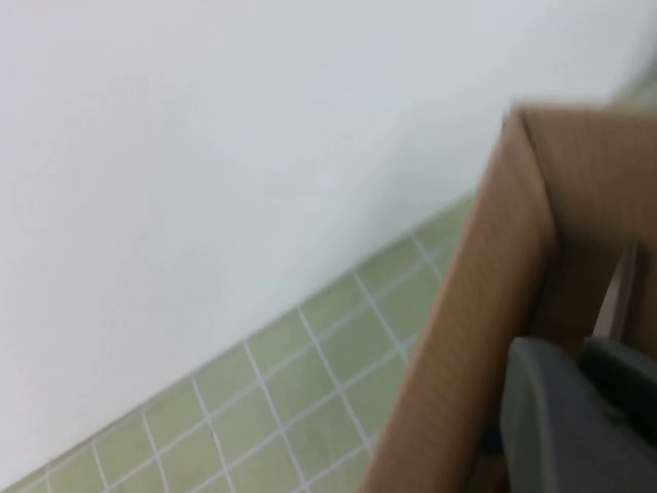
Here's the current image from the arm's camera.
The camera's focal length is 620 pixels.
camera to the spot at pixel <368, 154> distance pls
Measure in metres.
roughly 0.363 metres

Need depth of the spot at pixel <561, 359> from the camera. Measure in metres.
roughly 0.100 metres

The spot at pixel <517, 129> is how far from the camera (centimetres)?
roughly 27.9 centimetres

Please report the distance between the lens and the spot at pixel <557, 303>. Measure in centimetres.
roughly 37.7 centimetres

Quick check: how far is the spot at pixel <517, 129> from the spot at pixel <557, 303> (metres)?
roughly 0.140 metres

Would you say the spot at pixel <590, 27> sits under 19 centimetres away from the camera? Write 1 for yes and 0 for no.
0

